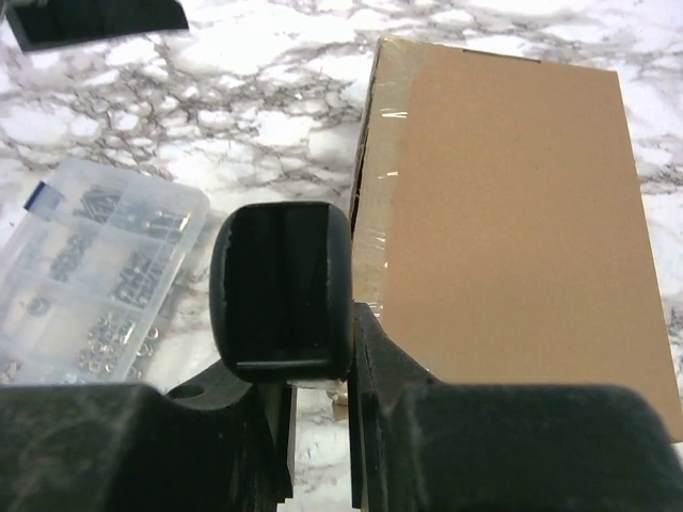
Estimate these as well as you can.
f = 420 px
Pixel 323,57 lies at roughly 42.6cm from the camera.
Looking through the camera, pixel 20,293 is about 33.8cm away.
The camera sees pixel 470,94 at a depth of 29.5cm.
